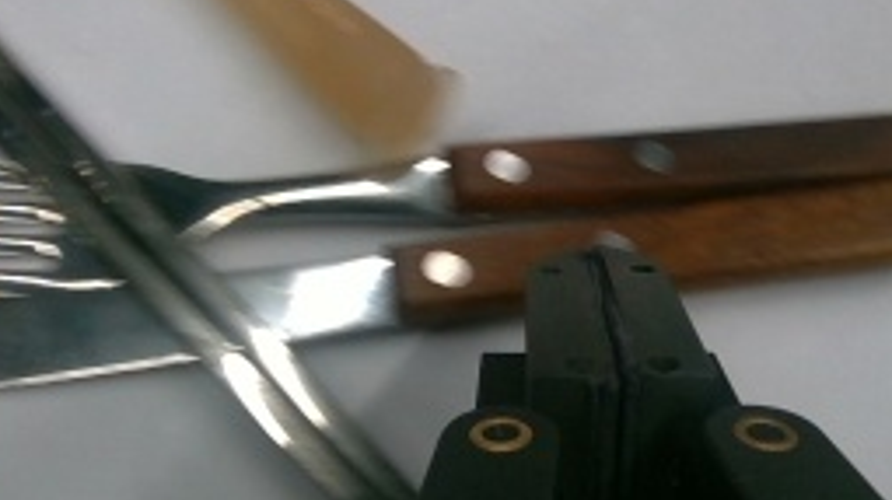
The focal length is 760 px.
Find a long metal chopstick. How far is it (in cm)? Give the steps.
Location: (239, 347)
Endpoints: (65, 209), (111, 166)
Size in the image = √((111 - 65)² + (209 - 166)²) = 63 px
Physical size ≈ 1.0 cm
Depth = focal length · physical size / size in the image = 760 · 1.0 / 63 = 12.1 cm
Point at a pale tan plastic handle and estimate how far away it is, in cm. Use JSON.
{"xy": [355, 61], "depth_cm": 13.1}
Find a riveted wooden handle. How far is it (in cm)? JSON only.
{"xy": [519, 176], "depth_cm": 13.2}
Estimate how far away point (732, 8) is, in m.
0.17
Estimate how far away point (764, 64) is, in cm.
16.4
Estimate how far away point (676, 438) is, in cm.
7.7
